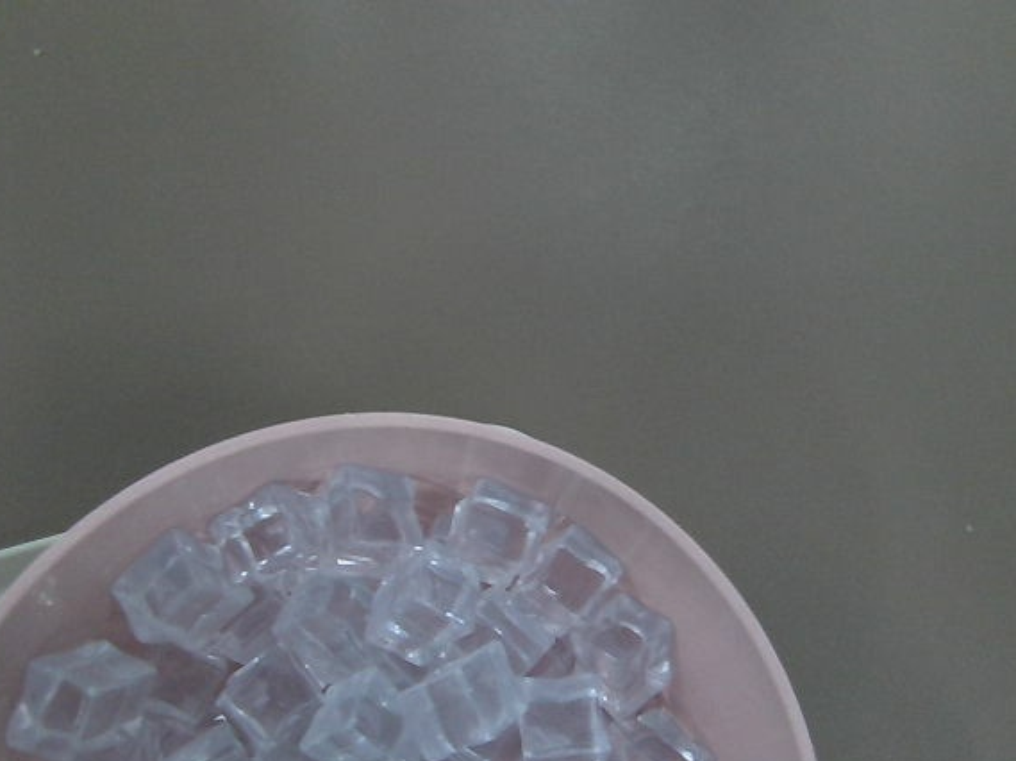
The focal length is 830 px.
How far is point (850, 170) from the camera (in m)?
0.340
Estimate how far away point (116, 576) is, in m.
0.205
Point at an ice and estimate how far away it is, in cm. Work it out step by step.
Pixel: (565, 740)
Edges: (522, 736), (606, 730)
Apparent size = √((606 - 522)² + (736 - 730)²) = 84 px
Real size ≈ 2.2 cm
Depth = focal length · real size / apparent size = 830 · 2.2 / 84 = 21.7 cm
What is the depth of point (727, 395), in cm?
31.4
